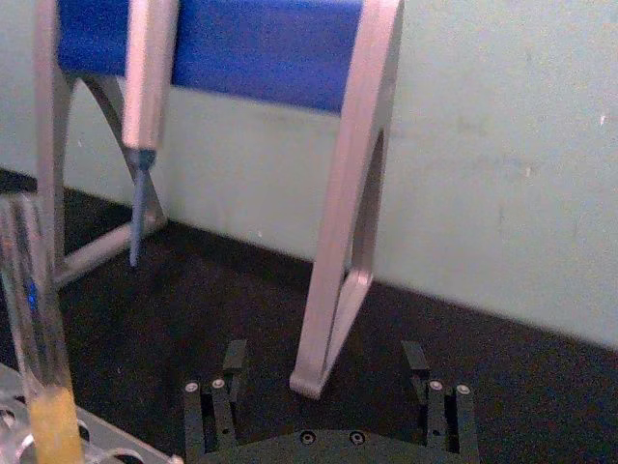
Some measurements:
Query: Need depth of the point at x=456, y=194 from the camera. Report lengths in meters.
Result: 0.362m
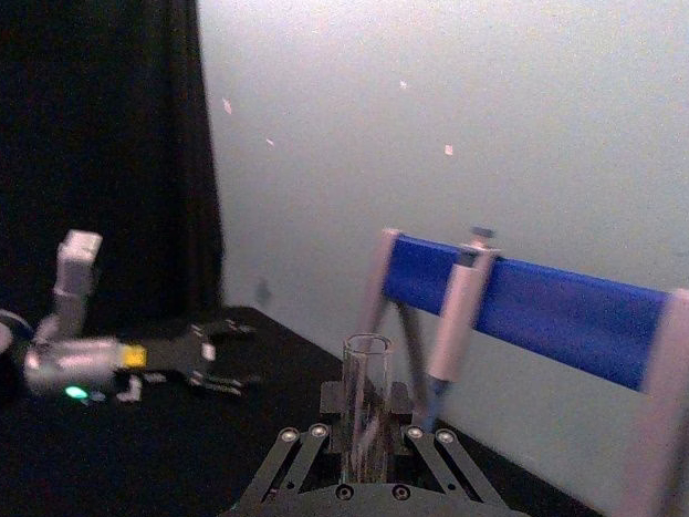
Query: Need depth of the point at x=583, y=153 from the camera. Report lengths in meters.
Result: 0.412m
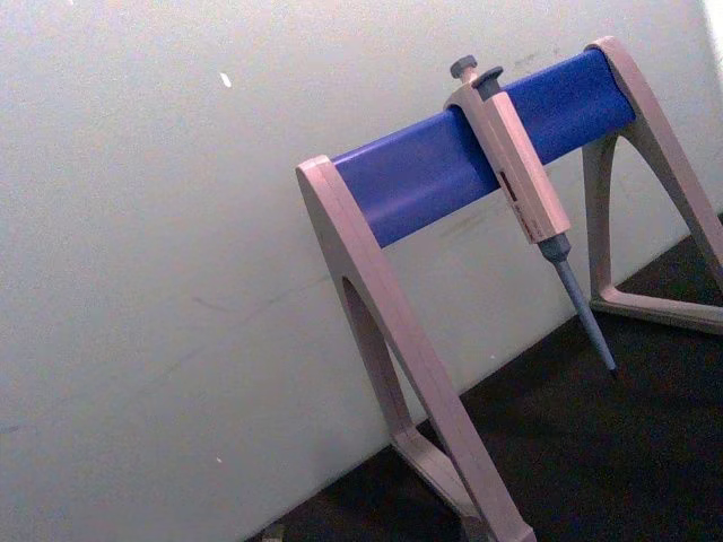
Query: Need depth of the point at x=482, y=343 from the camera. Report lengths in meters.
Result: 0.454m
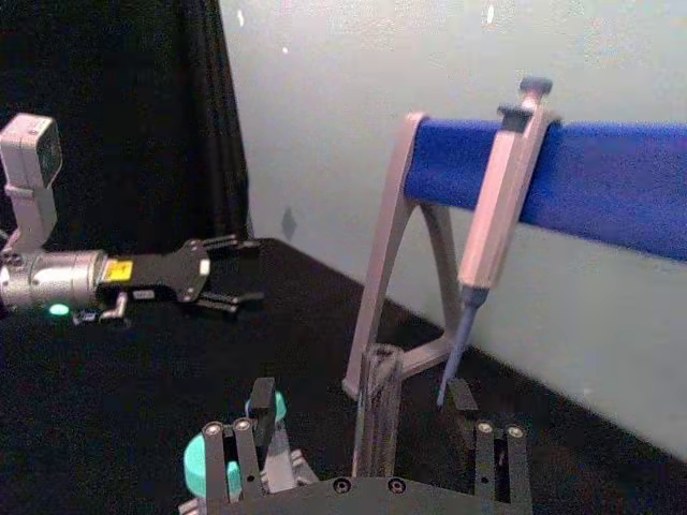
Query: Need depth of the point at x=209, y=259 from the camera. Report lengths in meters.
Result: 0.440m
